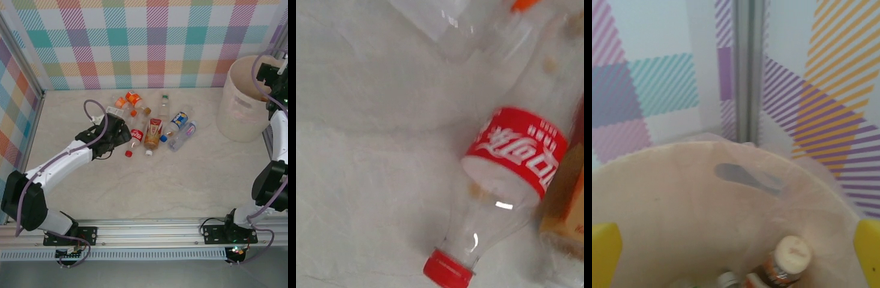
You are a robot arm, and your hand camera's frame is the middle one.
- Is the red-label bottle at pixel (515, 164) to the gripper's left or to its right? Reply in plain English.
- In this image, the red-label bottle at pixel (515, 164) sits on the gripper's right.
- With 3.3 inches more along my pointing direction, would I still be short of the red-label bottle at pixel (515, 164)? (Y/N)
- Y
